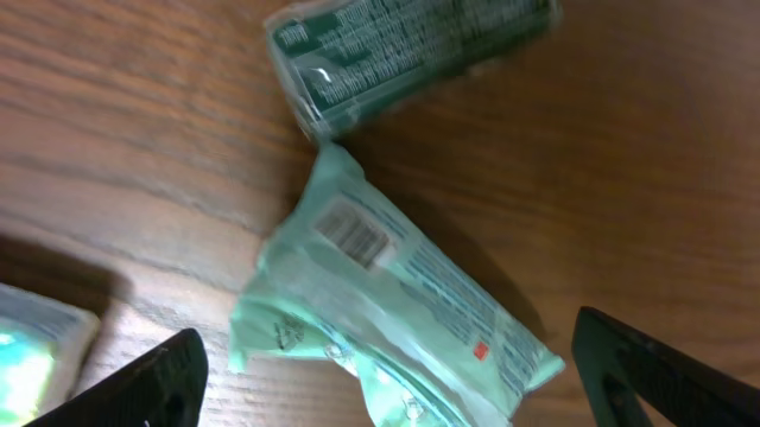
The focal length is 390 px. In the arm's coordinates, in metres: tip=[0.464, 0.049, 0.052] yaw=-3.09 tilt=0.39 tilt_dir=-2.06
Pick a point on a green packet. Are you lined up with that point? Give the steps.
Green packet: pixel (360, 298)
Going straight down, the gripper lands at: (360, 317)
Error right in the image: about 0.000 m
Error up in the image: about 0.005 m
Image right, in the arm's axes = (cos(yaw), sin(yaw)) = (cos(-3.09), sin(-3.09)) = (-0.999, -0.052)
Image up, in the arm's axes = (-sin(yaw), cos(yaw)) = (0.052, -0.999)
Move = error right * image right + error up * image up = 0.000 * (-0.999, -0.052) + 0.005 * (0.052, -0.999) = (0.000, -0.005) m
New position = tip + move = (0.464, 0.049) + (0.000, -0.005) = (0.464, 0.044) m
Distance to move = sqrt(0.000^2 + (-0.005)^2) = 0.005 m
Lined up (within 0.02 m)? 0.005 < 0.02, so yes
